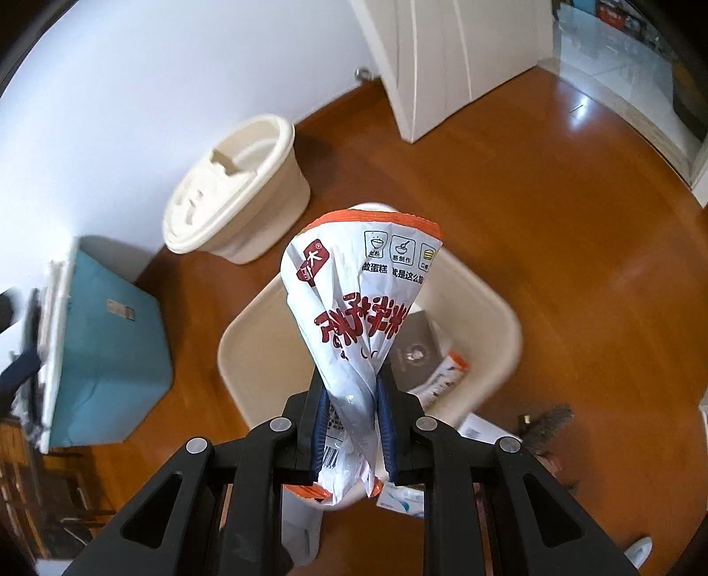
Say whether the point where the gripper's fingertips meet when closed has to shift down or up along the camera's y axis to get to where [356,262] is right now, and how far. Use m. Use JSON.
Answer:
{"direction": "up", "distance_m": 0.054}

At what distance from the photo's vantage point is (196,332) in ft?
2.16

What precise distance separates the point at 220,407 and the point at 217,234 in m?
0.39

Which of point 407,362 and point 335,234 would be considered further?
point 407,362

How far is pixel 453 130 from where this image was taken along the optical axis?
57.9 centimetres

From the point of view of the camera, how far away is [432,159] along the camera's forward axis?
571 mm

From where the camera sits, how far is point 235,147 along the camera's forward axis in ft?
1.94

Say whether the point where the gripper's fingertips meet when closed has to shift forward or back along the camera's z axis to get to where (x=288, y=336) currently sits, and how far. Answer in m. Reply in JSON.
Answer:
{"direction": "forward", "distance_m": 0.186}

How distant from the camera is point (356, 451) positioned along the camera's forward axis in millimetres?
98

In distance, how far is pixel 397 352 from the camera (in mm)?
433

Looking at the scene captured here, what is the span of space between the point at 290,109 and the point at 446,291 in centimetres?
69.5

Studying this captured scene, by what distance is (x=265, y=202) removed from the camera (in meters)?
0.49

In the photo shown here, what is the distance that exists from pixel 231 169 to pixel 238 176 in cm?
19.6

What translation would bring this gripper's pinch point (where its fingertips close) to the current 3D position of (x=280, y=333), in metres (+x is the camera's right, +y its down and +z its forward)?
(-0.081, -0.004, 0.175)

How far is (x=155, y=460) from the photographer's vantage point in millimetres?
596

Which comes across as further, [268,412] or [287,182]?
[287,182]

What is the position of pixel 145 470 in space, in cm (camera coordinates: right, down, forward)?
(-69.1, 55.8, 60.1)

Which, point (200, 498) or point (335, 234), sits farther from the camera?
point (335, 234)

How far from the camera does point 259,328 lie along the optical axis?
28.4cm

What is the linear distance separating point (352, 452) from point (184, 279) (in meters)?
0.84

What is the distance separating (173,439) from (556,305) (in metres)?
0.97

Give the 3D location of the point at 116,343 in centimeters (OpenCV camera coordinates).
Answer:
(-56.3, 9.3, 47.9)

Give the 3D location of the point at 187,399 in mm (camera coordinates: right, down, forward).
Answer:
(-434, 251, 609)

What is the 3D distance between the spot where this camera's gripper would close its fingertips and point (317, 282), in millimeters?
52

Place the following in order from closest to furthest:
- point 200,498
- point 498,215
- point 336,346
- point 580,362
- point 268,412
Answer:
point 200,498 → point 336,346 → point 268,412 → point 580,362 → point 498,215

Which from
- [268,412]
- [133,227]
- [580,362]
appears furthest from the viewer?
[133,227]

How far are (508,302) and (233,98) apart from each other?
0.78m
